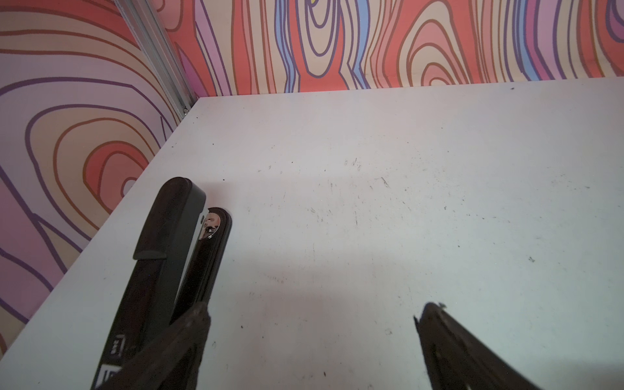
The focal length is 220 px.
- What's the depth to the black stapler at [168, 236]? A rough figure will do.
- 6 in
- What's the depth to the spot at [566, 262]? A rough figure will do.
- 7 in
- What's the depth to the spot at [564, 79]? A rough figure will do.
- 15 in
- What's the depth to the spot at [342, 149]? A rough figure will do.
- 11 in
- What's the depth to the spot at [93, 243]? A rough figure will do.
- 9 in
- What's the depth to the spot at [525, 311]? A rough figure will do.
- 6 in
- how far away is the spot at [470, 203] from the camera in this shot
A rough figure will do.
- 9 in
